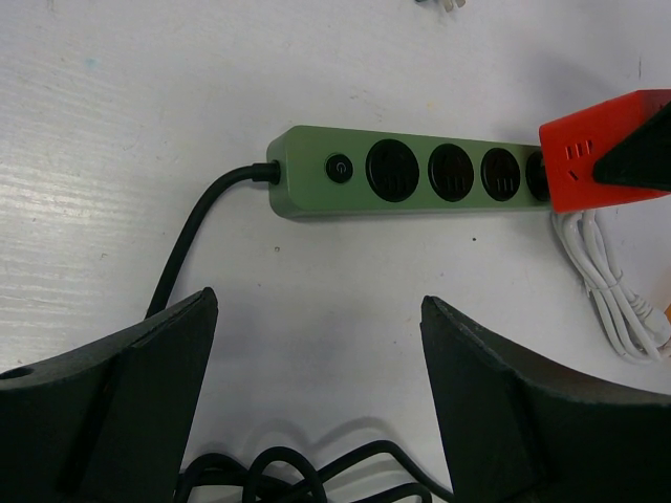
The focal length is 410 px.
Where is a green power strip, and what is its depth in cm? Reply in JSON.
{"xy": [339, 172], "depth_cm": 22.2}
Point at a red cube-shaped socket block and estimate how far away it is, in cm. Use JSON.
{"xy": [574, 140], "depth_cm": 24.5}
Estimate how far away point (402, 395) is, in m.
0.274
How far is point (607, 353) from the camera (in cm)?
38.0
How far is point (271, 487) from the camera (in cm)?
21.9
